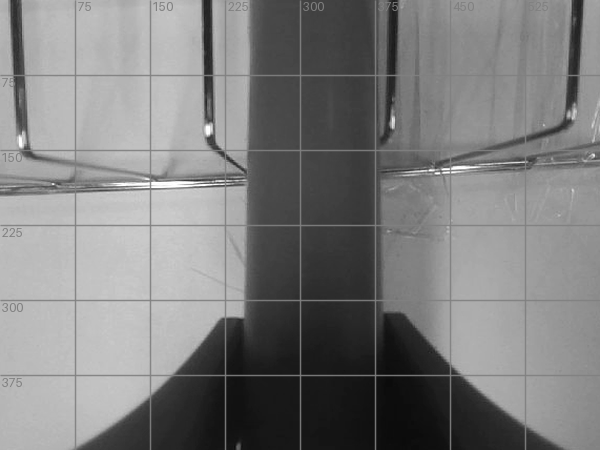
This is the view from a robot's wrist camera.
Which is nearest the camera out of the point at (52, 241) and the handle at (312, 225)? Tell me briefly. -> The handle at (312, 225) is the nearer one.
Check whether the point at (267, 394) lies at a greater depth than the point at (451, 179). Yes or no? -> no
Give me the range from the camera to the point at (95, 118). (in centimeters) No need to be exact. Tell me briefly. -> 22 cm.
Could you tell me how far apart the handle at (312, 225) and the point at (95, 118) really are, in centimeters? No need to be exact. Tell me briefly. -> Approximately 15 cm.
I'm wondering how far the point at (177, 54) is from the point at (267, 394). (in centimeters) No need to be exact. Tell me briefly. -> Roughly 16 cm in a straight line.
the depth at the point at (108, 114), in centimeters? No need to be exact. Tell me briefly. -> 22 cm.
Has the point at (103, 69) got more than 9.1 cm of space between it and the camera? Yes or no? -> yes
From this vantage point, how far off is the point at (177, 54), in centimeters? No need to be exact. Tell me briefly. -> It's 21 cm away.
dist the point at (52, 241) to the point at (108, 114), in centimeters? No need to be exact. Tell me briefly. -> I get 6 cm.
